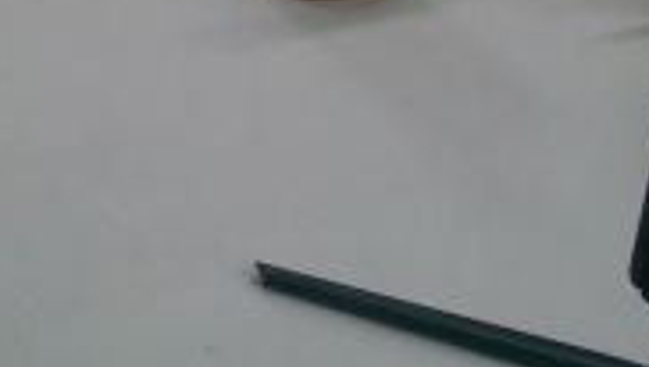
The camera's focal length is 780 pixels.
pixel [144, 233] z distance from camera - 20 cm
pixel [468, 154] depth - 28 cm
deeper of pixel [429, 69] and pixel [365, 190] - Pixel [429, 69]
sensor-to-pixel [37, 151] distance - 21 cm
